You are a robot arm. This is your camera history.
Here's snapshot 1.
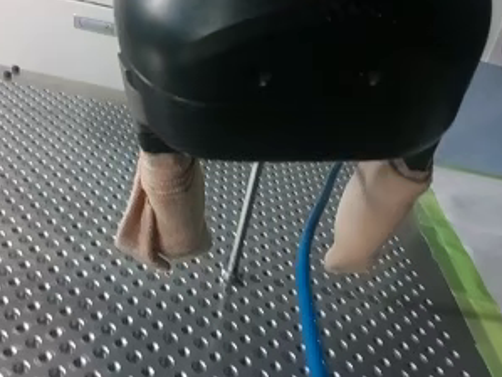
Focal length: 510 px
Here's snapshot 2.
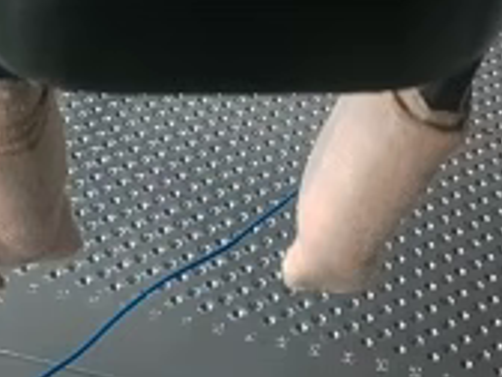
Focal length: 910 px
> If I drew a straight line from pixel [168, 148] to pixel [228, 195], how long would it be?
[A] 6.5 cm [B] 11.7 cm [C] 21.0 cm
[A]
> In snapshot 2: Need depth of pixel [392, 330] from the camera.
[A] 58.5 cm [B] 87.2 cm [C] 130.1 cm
[A]
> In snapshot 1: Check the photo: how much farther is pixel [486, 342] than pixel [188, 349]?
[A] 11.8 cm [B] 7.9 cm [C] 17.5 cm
[B]
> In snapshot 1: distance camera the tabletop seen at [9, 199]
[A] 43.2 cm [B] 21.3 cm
[A]
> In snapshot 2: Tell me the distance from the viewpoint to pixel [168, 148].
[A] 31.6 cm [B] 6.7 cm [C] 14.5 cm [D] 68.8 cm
[D]
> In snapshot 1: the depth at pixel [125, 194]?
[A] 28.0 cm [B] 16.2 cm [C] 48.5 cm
[C]
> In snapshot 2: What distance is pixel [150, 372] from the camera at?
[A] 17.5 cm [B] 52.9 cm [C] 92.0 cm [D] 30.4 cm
[B]
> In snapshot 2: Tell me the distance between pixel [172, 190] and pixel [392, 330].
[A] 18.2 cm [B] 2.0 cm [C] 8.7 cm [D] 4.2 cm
[A]
